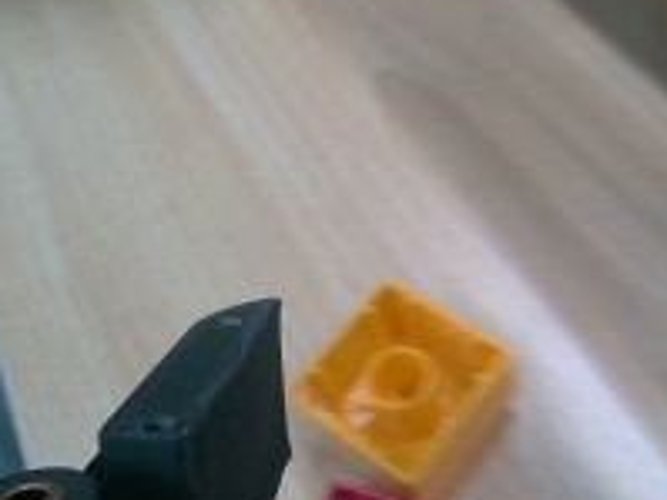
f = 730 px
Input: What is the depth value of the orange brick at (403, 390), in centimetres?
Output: approximately 13.9 centimetres
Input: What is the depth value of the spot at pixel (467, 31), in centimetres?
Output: approximately 22.3 centimetres
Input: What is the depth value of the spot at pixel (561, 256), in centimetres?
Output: approximately 16.6 centimetres
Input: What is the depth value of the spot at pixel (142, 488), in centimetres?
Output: approximately 7.0 centimetres
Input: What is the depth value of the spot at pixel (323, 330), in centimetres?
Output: approximately 17.2 centimetres
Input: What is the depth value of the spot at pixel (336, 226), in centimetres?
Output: approximately 19.0 centimetres
